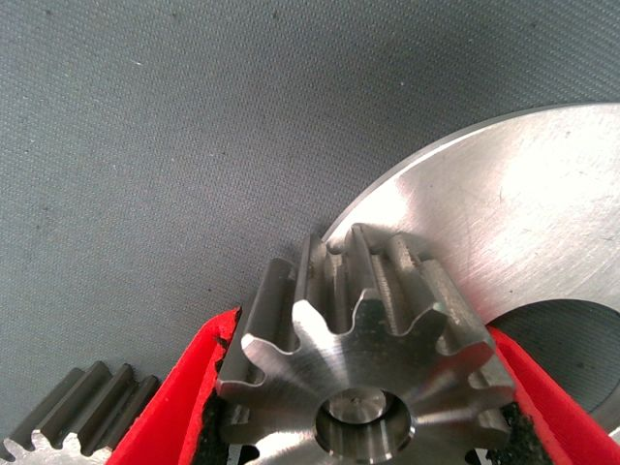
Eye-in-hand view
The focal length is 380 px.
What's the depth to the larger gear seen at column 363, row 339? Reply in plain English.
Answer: It's roughly 0.06 m from the lens.
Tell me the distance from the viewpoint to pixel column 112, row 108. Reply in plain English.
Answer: 0.09 m, roughly.
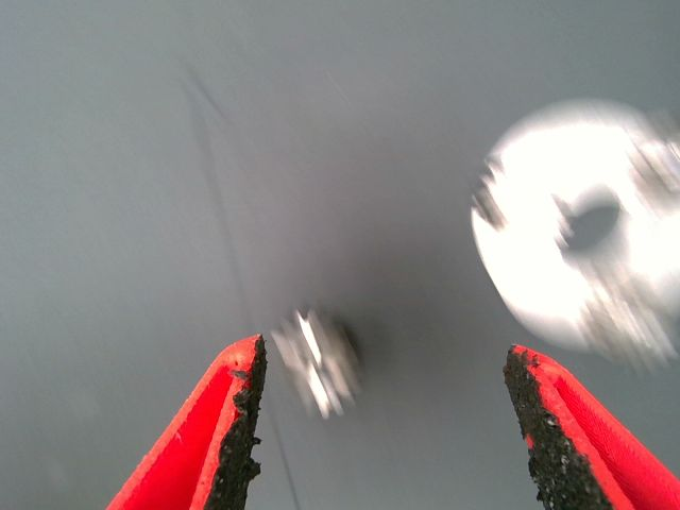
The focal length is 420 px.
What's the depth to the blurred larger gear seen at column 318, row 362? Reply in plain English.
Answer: It's roughly 0.29 m from the lens.
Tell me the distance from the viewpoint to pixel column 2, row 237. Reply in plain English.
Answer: 0.28 m, roughly.
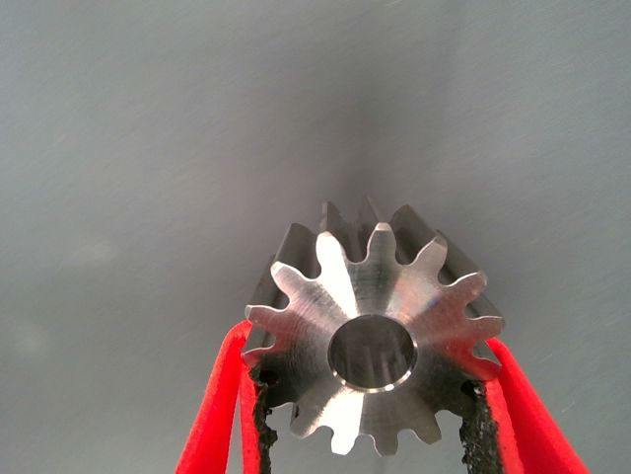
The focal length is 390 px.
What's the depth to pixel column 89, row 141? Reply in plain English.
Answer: It's roughly 0.15 m from the lens.
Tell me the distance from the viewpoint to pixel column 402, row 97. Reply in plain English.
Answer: 0.13 m, roughly.
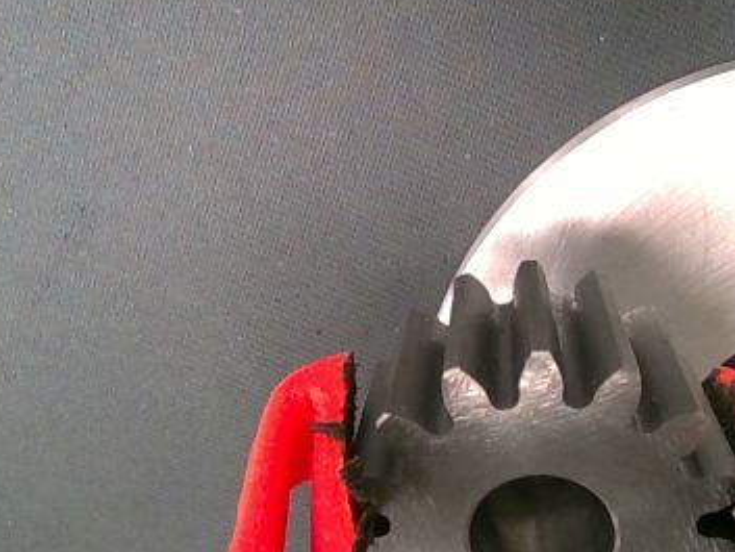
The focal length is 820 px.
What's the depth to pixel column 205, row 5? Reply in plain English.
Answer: It's roughly 0.13 m from the lens.
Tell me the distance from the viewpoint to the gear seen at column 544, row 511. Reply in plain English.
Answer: 0.09 m, roughly.
